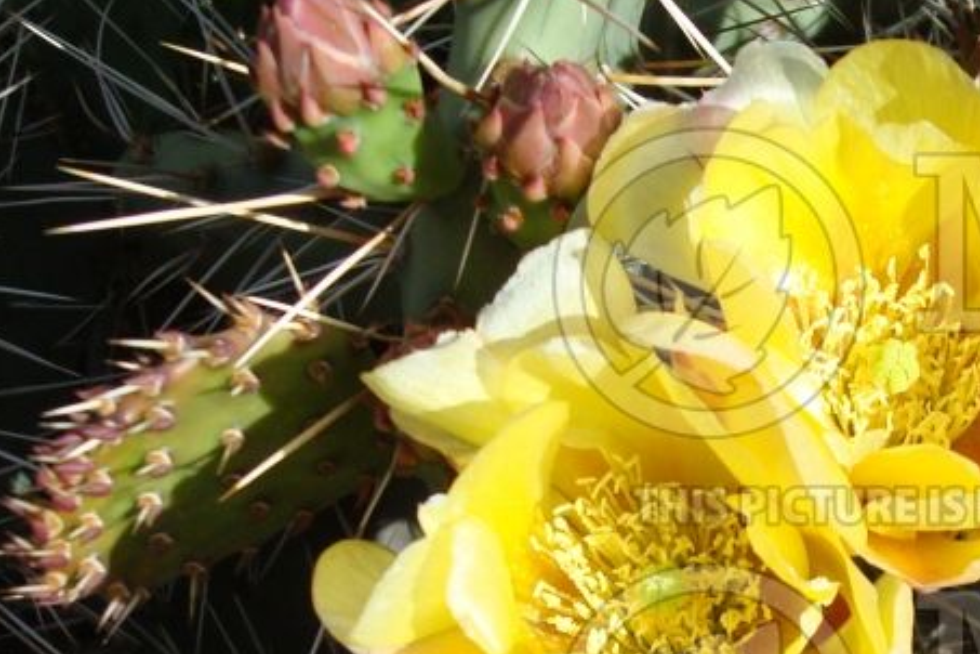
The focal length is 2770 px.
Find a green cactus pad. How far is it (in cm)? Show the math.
Position in the image: (195, 462)
Opposite edges: (22, 561), (364, 358)
Apparent size = √((364 − 22)² + (561 − 358)²) = 398 px
True size ≈ 5.5 cm
Distance from the camera = focal length × true size ÷ apparent size = 2770 × 5.5 ÷ 398 = 38.3 cm
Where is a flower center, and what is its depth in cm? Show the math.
Position in the image: (650, 577)
Opposite edges: (539, 531), (766, 622)
Apparent size = √((766 − 539)² + (622 − 531)²) = 245 px
True size ≈ 3.1 cm
Distance from the camera = focal length × true size ÷ apparent size = 2770 × 3.1 ÷ 245 = 35.0 cm
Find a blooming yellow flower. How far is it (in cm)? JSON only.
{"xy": [600, 592], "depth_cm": 35.1}
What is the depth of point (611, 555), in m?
0.355
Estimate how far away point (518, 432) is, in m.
0.330
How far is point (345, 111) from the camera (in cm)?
36.1
